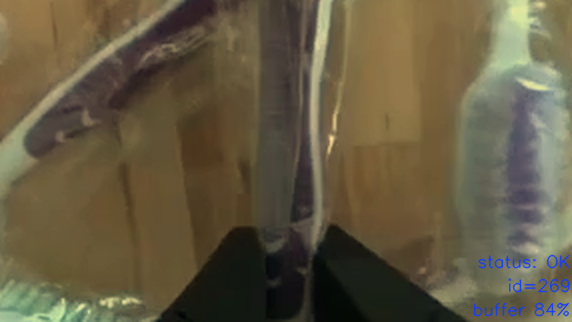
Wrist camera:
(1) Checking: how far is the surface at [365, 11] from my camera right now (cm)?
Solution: 11.3
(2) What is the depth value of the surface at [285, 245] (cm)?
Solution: 9.9
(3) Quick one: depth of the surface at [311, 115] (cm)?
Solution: 10.3
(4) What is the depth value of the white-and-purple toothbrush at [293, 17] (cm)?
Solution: 10.1
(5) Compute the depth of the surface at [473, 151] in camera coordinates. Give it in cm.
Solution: 11.2
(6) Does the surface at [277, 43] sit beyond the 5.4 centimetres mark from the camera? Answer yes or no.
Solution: yes
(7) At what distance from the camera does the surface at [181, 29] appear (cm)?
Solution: 10.8
